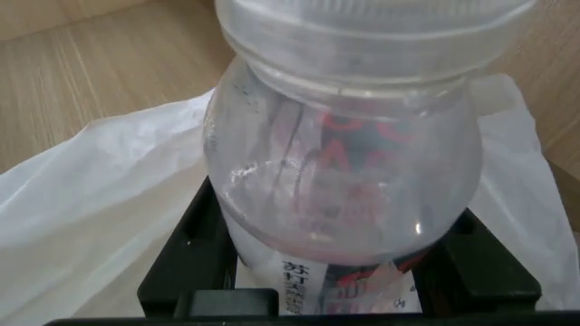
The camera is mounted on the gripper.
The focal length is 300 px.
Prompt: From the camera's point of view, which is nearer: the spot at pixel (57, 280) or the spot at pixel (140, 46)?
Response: spot at pixel (57, 280)

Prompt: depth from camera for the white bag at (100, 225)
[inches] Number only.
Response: 7.5

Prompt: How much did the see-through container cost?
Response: I can't tell its price from this photo.

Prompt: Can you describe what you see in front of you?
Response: A clear plastic container with a ridged lid is right in front of me, between black gripper parts. Behind it is some crumpled white material lying on a wood-grain surface. There is some red and dark printing visible on or through the container.

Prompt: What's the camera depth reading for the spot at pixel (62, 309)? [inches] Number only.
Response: 6.8

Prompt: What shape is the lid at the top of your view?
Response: Round, like a short cylinder.

